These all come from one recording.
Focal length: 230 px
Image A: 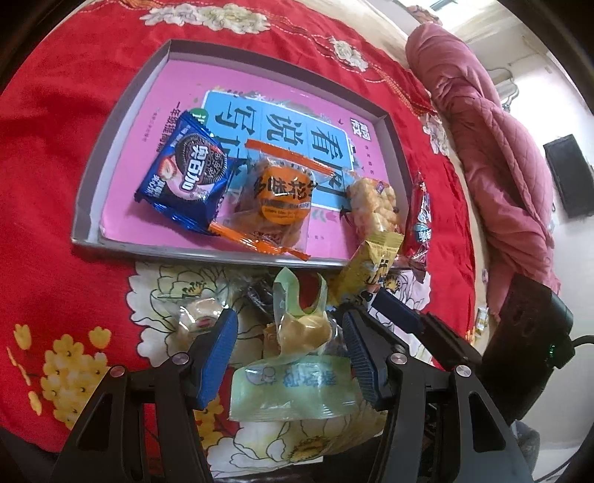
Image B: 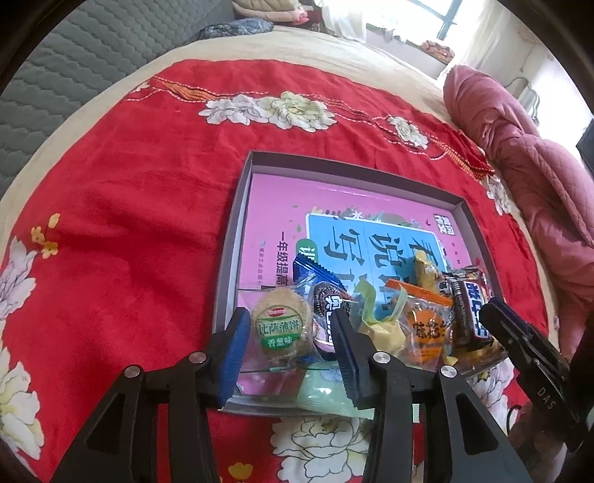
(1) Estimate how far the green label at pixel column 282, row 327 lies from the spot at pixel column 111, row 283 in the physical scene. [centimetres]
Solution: 15.1
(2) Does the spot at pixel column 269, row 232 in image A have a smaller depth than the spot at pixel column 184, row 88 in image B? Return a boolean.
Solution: True
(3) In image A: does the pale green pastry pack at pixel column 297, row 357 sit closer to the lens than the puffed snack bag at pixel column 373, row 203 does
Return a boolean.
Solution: True
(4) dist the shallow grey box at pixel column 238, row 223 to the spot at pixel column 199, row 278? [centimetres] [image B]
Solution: 5.4
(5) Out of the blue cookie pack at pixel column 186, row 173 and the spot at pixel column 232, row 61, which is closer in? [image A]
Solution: blue cookie pack at pixel column 186, row 173
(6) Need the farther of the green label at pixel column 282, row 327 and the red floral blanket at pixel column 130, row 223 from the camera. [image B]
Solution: red floral blanket
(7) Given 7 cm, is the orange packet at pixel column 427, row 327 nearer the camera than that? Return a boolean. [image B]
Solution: False
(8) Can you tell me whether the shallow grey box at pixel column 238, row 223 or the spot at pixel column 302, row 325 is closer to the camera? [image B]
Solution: spot at pixel column 302, row 325
